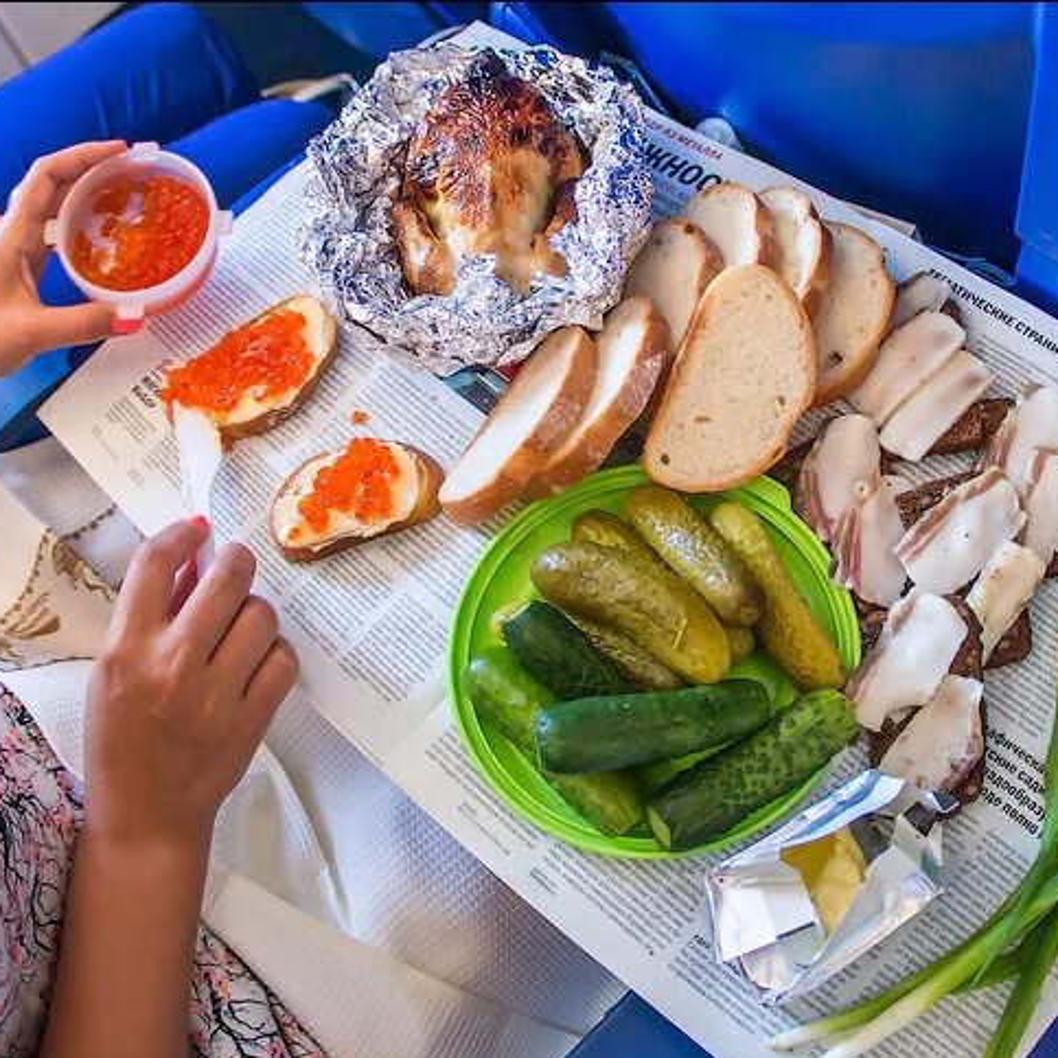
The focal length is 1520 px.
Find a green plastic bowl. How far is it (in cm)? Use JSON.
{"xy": [515, 590], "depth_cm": 74.7}
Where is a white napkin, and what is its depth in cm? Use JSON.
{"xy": [292, 837], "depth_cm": 73.1}
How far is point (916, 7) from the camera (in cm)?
54.8
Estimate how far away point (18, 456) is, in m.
0.810
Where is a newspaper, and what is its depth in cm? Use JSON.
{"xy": [417, 596], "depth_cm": 75.4}
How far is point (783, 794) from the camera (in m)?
0.686
